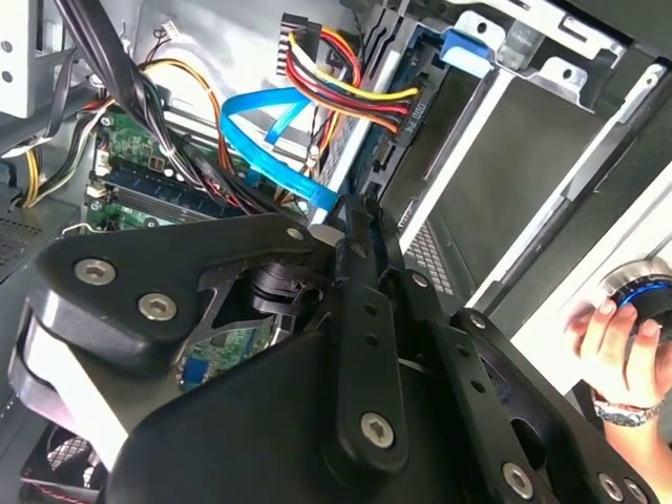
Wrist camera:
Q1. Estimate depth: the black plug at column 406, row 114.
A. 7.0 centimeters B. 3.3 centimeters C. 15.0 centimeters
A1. C

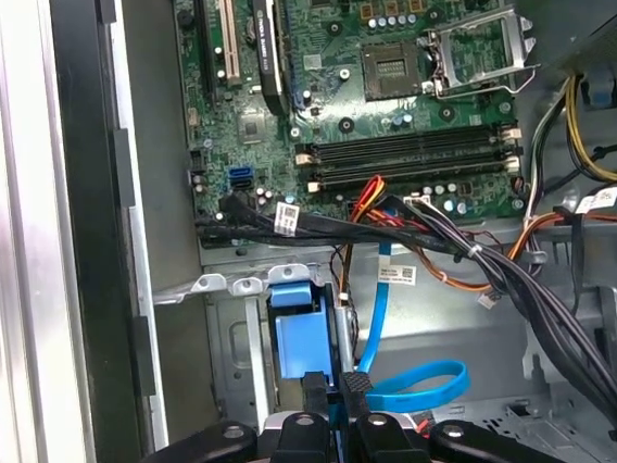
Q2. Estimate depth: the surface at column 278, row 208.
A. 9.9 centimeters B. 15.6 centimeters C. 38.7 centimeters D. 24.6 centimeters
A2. D

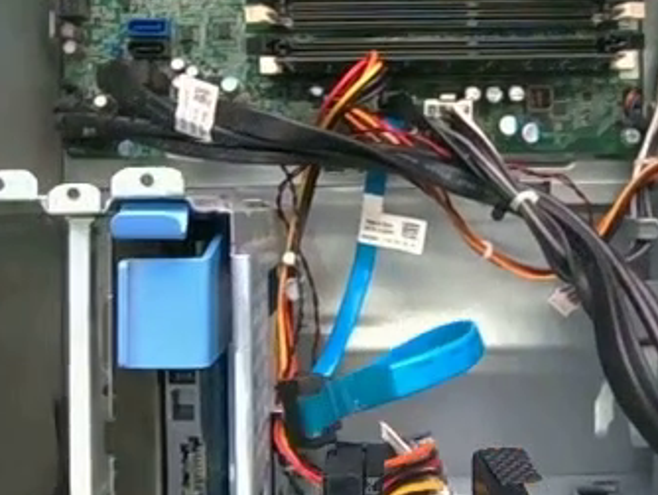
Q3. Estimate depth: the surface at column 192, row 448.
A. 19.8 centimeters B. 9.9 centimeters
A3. A

